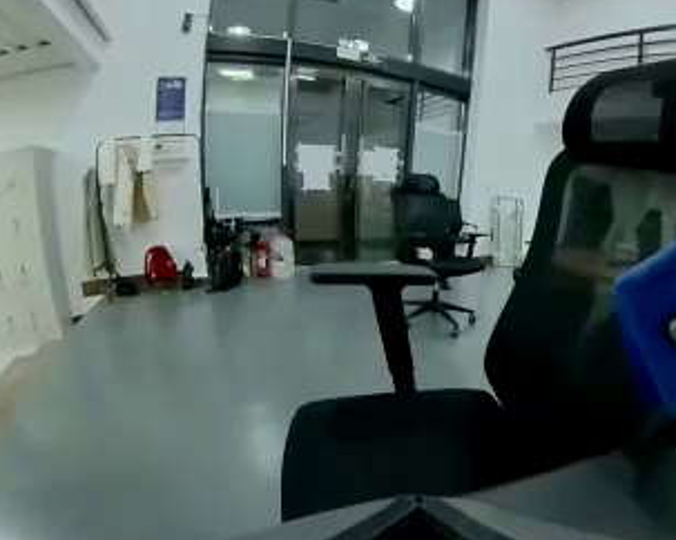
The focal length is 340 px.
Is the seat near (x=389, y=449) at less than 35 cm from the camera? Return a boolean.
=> False
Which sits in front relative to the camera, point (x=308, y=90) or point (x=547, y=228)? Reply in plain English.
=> Between point (x=308, y=90) and point (x=547, y=228), the lens is nearest to point (x=547, y=228).
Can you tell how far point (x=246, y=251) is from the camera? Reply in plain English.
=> In this image, the depth of point (x=246, y=251) is roughly 384 cm.
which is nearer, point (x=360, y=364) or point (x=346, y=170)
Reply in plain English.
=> When point (x=360, y=364) and point (x=346, y=170) are compared by distance to the camera, the closer is point (x=360, y=364).
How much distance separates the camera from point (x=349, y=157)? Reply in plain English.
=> The depth of point (x=349, y=157) is 429 cm.
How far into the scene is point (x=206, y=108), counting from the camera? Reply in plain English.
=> The distance from the camera to point (x=206, y=108) is 372 cm.
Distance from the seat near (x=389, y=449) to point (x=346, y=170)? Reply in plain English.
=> A string stretched from point (x=346, y=170) to the seat near (x=389, y=449) would measure 410 cm.
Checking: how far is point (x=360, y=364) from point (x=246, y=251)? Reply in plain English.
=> Going straight from point (x=360, y=364) to point (x=246, y=251) covers 234 cm.
